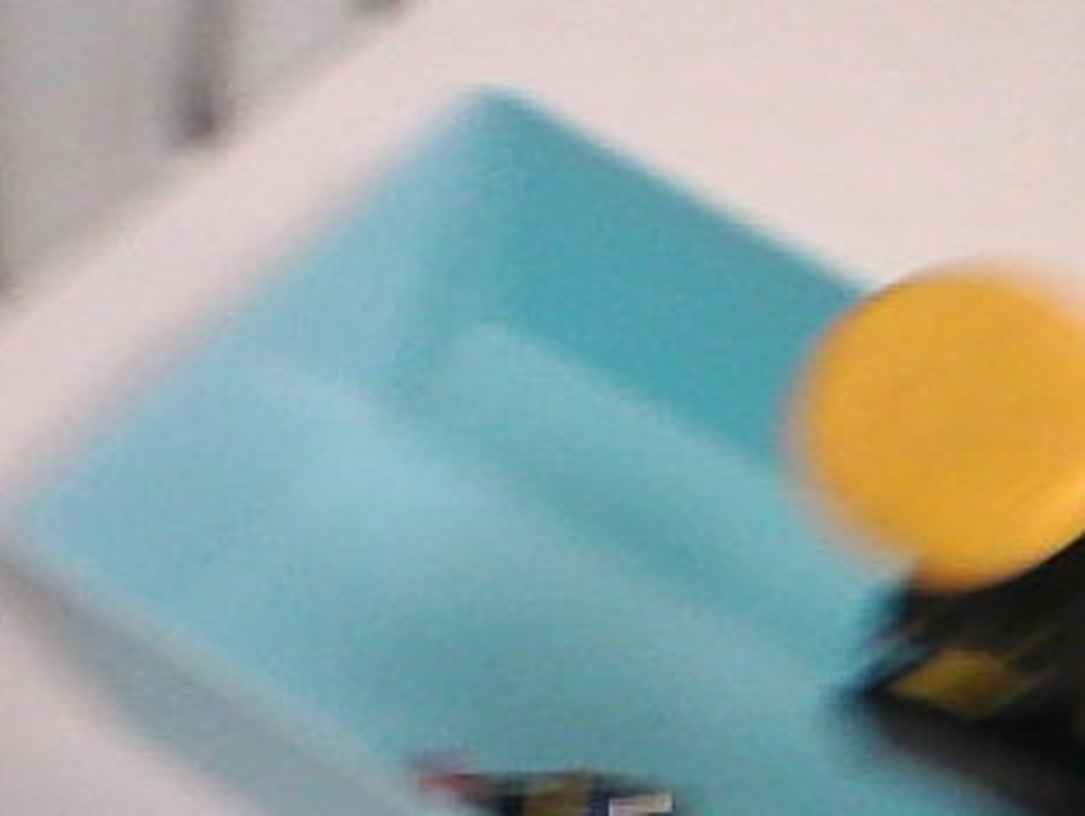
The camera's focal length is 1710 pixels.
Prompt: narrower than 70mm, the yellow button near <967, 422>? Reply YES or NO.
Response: YES

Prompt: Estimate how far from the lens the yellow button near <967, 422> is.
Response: Roughly 18.9cm.

